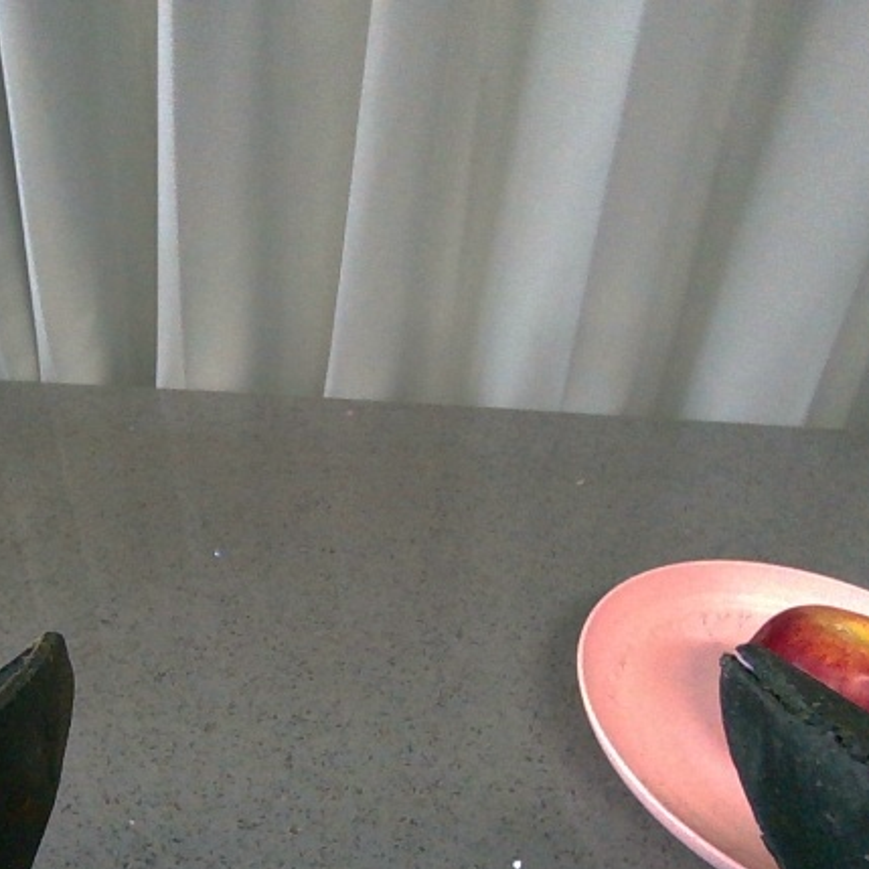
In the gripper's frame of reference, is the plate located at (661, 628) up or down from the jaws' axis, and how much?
22.5cm down.
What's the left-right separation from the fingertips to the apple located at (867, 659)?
23.3cm right.
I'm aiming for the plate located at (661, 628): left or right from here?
Right.
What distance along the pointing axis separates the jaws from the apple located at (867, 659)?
Approximately 18.9cm.
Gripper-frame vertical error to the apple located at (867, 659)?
16.6cm down.
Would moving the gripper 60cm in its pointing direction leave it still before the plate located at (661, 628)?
No.
